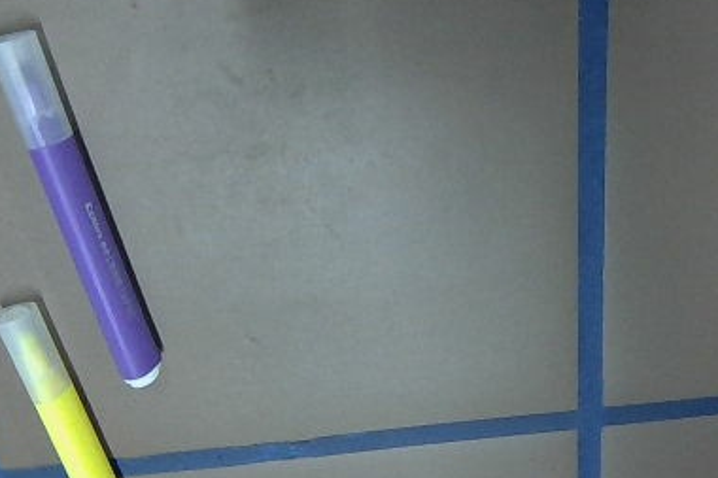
Prompt: Please tell me how long the purple pen at pixel <19, 61> is. Give it in centimetres. No need to be exact.
Response: In real life, the purple pen at pixel <19, 61> is about 13 centimetres long.

Prompt: Depth of the purple pen at pixel <19, 61> from the viewer? Give it in centimetres. No need to be exact.
Response: The distance from the camera to the purple pen at pixel <19, 61> is 28 centimetres.

